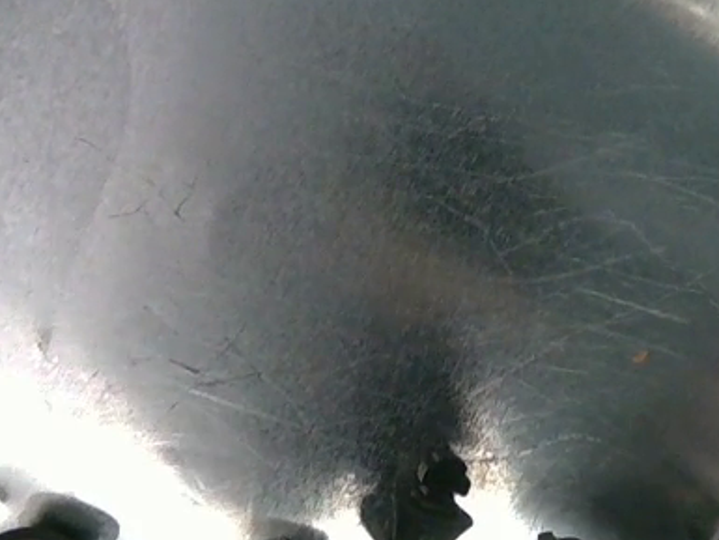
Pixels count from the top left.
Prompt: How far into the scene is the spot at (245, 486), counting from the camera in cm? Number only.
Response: 11.9

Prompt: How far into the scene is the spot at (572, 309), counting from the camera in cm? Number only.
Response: 11.1

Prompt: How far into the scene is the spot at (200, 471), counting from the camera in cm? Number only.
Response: 11.9

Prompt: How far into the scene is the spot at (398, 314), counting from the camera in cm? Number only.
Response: 11.4

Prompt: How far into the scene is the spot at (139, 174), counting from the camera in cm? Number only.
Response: 11.6

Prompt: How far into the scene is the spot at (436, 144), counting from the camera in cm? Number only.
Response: 11.1

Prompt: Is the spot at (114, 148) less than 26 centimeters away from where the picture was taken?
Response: yes

